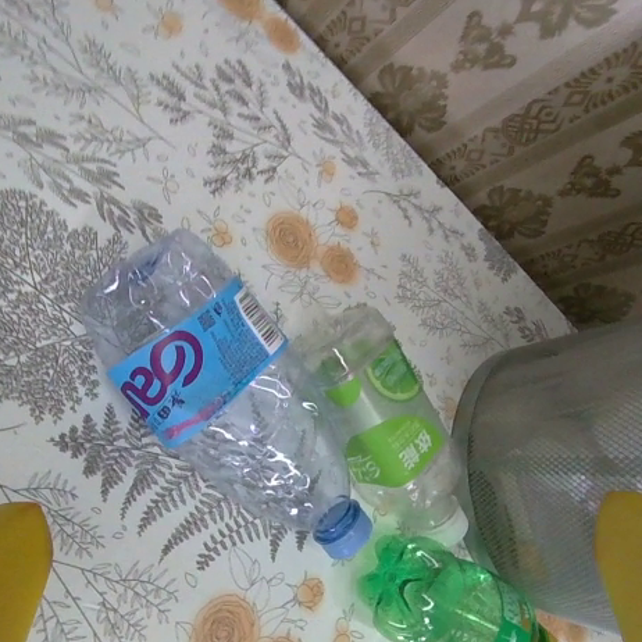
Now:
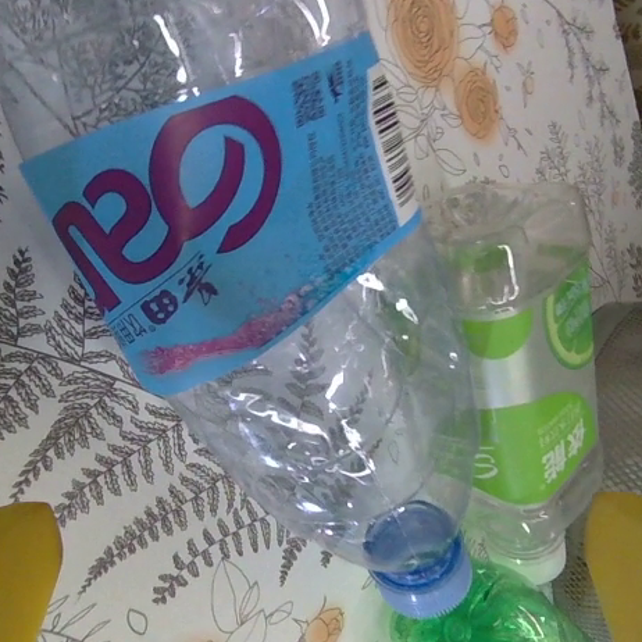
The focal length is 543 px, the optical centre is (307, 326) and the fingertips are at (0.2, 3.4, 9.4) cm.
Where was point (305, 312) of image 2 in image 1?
[225, 402]
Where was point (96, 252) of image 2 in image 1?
[137, 397]
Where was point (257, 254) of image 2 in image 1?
[199, 384]
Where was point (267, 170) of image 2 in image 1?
[195, 351]
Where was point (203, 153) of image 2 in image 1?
[168, 353]
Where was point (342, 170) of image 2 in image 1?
[232, 340]
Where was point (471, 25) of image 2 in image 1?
[323, 226]
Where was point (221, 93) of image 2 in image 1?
[170, 330]
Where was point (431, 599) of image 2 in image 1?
[345, 543]
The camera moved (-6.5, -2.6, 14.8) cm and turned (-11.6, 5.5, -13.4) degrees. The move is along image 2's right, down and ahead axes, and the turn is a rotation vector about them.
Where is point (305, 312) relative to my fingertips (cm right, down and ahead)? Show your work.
In image 1: (225, 402)
Lens distortion: small
Corrected for the turn = (225, 402) rotated by (11.6, -5.5, 13.4) degrees = (169, 265)
Disparity in x = 169 - 305 = -136 px
Pixels from centre = 169 - 307 = -138 px
Depth = (focal length × move right - pixels from centre × move ahead) / disparity = (543 × (-6.5) - (-138) × 14.8) / (-136) = (-3529.5 - (-2042.4)) / (-136) = -1487.1 / (-136) = 10.9 cm
Right of the camera = (x - centre x) × depth / focal length = (305 - 307) × 10.9 / 543 = 0.0 cm
Down from the camera = (y - centre y) × depth / focal length = (312 - 326) × 10.9 / 543 = -0.3 cm
From the fingertips = (right, down, depth) - fingertips = (0.0, -0.3, 10.9) - (0.2, 3.4, 9.4) = (-0.2, -3.7, 1.5) cm
Between the fingers? no
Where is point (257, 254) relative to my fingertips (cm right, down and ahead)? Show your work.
In image 1: (199, 384)
Lens distortion: small
Corrected for the turn = (199, 384) rotated by (11.6, -5.5, 13.4) degrees = (145, 241)
Disparity in x = 145 - 257 = -112 px
Pixels from centre = 145 - 307 = -162 px
Depth = (focal length × move right - pixels from centre × move ahead) / disparity = (543 × (-6.5) - (-162) × 14.8) / (-112) = (-3529.5 - (-2397.6)) / (-112) = -1131.9 / (-112) = 10.1 cm
Right of the camera = (x - centre x) × depth / focal length = (257 - 307) × 10.1 / 543 = -0.9 cm
Down from the camera = (y - centre y) × depth / focal length = (254 - 326) × 10.1 / 543 = -1.3 cm
From the fingertips = (right, down, depth) - fingertips = (-0.9, -1.3, 10.1) - (0.2, 3.4, 9.4) = (-1.1, -4.7, 0.7) cm
Between the fingers? no
